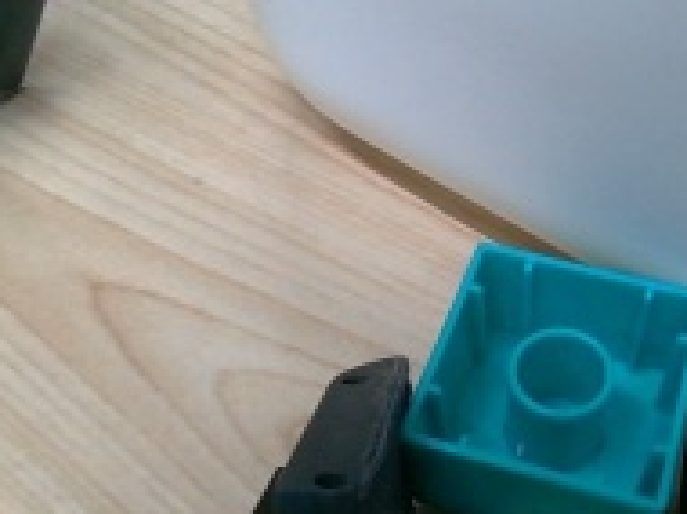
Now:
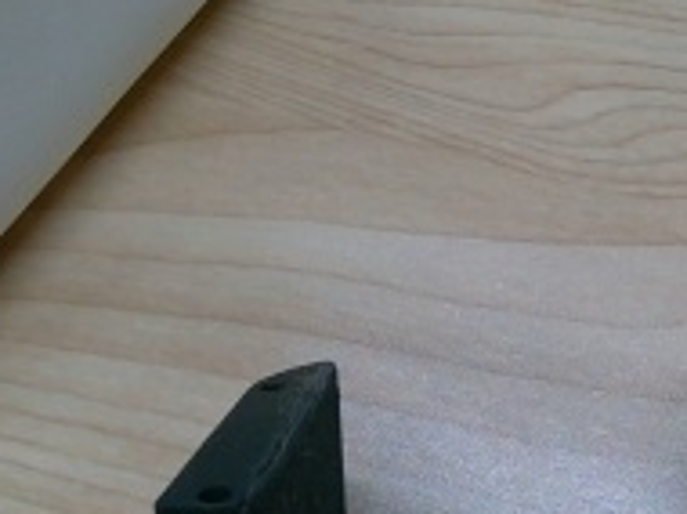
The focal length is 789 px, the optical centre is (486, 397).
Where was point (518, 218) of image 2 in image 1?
out of view
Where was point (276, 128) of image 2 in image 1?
out of view
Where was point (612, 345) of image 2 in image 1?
out of view
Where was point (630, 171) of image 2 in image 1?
out of view
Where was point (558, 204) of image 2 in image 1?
out of view
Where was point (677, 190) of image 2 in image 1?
out of view
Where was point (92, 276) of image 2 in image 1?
out of view
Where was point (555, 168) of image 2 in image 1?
out of view
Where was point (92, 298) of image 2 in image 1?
out of view
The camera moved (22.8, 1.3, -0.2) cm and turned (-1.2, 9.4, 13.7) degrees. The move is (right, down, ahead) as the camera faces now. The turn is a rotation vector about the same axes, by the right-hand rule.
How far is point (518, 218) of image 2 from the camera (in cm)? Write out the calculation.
Match in image 1: out of view, so can't triangulate
Estimated depth ≈ 13.3 cm
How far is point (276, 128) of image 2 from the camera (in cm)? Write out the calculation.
Match in image 1: out of view, so can't triangulate
Estimated depth ≈ 14.4 cm
